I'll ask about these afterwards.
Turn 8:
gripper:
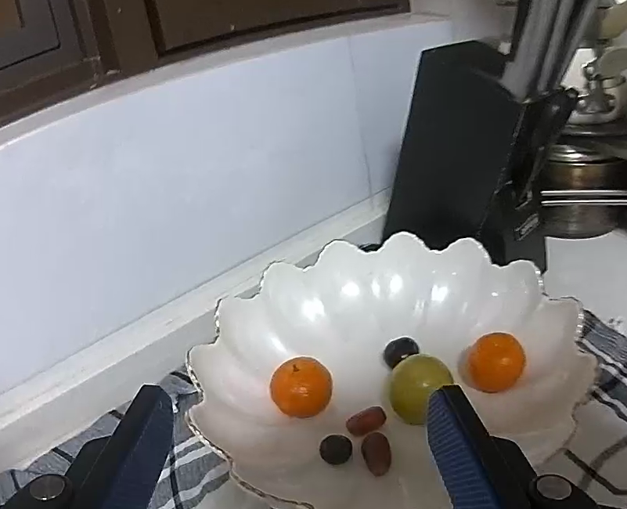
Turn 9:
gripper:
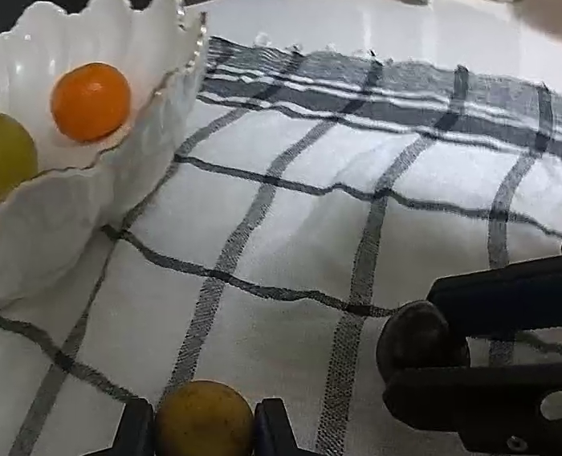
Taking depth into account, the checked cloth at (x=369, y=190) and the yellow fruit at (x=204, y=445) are 13.8 cm apart.
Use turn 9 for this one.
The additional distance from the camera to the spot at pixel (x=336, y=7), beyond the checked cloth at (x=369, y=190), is 19.4 cm.
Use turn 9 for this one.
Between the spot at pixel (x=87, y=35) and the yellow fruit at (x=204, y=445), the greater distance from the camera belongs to the spot at pixel (x=87, y=35).
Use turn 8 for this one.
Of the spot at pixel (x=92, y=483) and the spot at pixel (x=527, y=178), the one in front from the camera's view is the spot at pixel (x=92, y=483).
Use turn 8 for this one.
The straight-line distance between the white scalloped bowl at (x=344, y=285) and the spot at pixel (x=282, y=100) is 17.8 cm.
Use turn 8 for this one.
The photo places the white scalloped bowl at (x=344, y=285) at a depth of 42.7 cm.
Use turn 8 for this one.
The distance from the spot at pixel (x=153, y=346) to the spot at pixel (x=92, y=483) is 33.9 cm.
